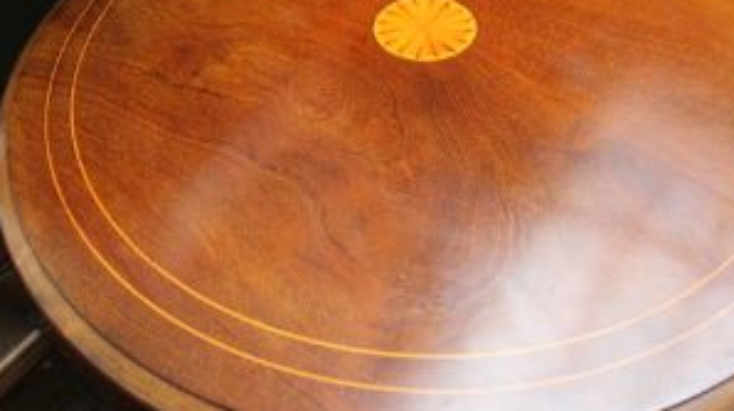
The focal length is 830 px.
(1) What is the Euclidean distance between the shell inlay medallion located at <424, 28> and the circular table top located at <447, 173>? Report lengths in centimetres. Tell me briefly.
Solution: That's roughly 16.7 cm.
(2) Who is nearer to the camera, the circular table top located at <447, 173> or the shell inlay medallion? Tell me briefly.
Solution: The circular table top is closest.
